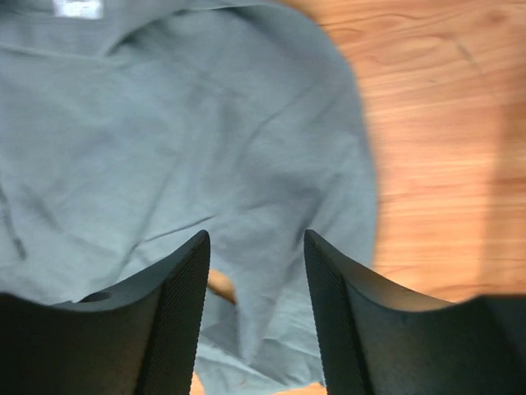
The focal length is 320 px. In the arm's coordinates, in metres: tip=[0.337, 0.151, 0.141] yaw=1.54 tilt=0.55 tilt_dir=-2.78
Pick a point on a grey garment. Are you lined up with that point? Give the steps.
Grey garment: pixel (161, 121)
Where the gripper would land: (292, 169)
Error right in the image ≈ -0.113 m
Error up in the image ≈ 0.037 m
Image right, in the arm's axes = (cos(yaw), sin(yaw)) = (cos(1.54), sin(1.54)) = (0.031, 1.000)
Image up, in the arm's axes = (-sin(yaw), cos(yaw)) = (-1.000, 0.031)
Move = error right × image right + error up × image up = -0.113 × (0.031, 1.000) + 0.037 × (-1.000, 0.031) = (-0.041, -0.112) m
Target = tip + move = (0.337, 0.151) + (-0.041, -0.112) = (0.296, 0.039) m
Distance to move = √((-0.041)² + (-0.112)²) = 0.119 m
Lined up (within 0.02 m)? 0.119 ≥ 0.02, so no
